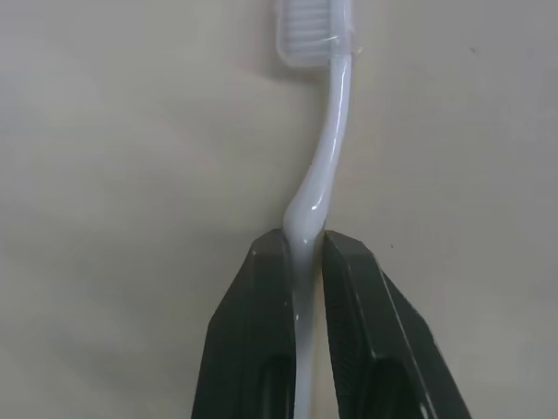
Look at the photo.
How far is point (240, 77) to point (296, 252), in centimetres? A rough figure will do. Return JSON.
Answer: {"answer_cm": 5}
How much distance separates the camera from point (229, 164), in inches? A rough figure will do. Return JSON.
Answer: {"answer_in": 4}
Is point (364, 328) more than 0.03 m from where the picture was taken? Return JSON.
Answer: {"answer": true}
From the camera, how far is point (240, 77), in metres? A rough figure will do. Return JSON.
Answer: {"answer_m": 0.10}
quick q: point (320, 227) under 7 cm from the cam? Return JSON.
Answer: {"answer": false}
